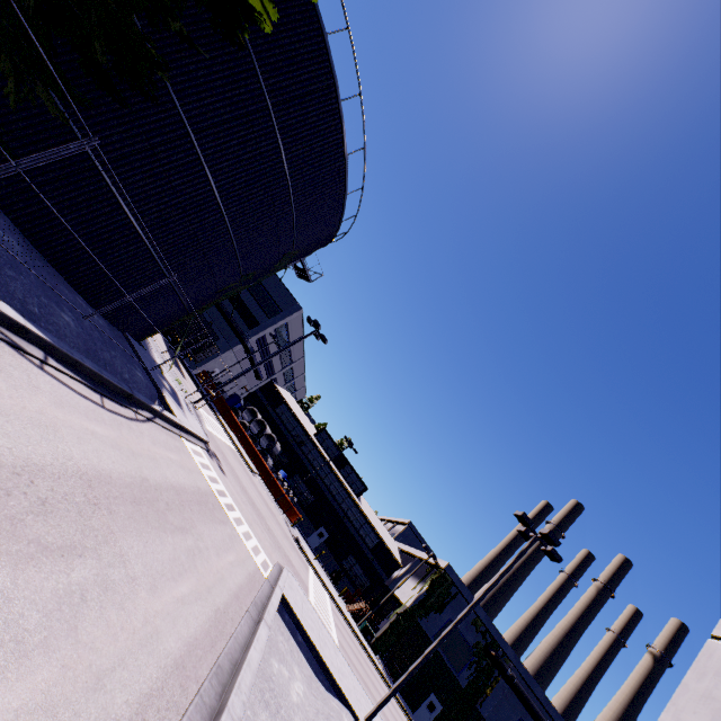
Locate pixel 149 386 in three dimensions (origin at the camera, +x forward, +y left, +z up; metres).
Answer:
(14.80, 8.67, -1.09)

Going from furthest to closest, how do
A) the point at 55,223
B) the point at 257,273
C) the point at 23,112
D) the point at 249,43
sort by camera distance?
1. the point at 257,273
2. the point at 249,43
3. the point at 55,223
4. the point at 23,112

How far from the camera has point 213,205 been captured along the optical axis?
46.2ft

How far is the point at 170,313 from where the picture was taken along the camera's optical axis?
1748cm

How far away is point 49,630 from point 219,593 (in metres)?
5.50

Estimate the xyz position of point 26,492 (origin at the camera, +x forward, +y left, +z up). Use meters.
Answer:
(4.55, 4.21, -1.67)

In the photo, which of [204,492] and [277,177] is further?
[277,177]

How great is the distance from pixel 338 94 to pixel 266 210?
5403mm

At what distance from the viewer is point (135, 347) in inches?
644

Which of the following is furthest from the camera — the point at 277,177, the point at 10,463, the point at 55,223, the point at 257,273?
the point at 257,273

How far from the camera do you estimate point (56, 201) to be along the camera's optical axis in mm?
11203

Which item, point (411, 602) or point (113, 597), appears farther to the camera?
point (411, 602)

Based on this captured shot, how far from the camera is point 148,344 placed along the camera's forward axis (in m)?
20.8

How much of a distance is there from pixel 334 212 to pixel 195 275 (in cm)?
760

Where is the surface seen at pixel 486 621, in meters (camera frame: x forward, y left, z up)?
(35.25, -12.28, -25.50)

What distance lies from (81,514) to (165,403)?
10.9m

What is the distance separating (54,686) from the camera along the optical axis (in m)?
3.33

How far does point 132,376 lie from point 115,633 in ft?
35.2

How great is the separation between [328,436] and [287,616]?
39048 mm

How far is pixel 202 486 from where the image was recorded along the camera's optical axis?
1325 cm

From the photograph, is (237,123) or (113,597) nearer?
(113,597)

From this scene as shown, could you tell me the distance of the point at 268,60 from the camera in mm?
12727

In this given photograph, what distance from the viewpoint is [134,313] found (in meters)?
15.6
